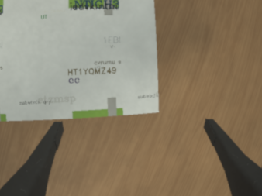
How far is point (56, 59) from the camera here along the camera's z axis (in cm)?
24.5

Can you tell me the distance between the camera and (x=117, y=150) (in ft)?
0.893

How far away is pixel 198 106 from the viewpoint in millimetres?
290

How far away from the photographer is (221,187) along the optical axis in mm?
316

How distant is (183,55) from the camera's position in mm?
278

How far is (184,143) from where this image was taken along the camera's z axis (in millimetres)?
291

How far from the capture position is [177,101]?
28.2 centimetres

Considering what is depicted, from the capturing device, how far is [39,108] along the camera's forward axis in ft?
0.808
